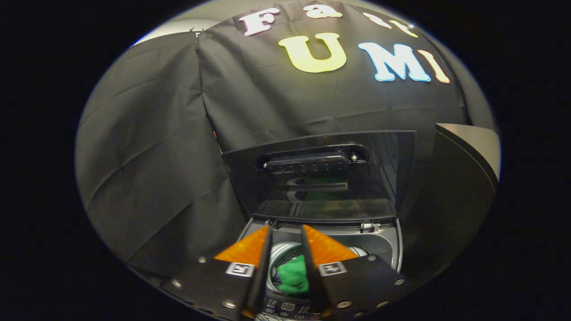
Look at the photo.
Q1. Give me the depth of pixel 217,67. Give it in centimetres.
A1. 52.7cm

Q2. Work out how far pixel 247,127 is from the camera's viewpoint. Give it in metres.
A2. 0.668m

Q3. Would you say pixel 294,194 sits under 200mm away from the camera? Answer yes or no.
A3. no

